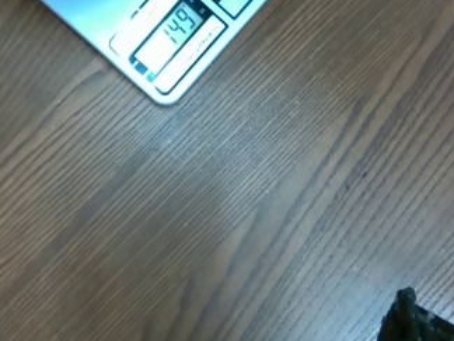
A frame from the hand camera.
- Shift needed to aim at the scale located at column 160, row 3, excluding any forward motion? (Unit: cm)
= 0.7 to the left and 3.0 up
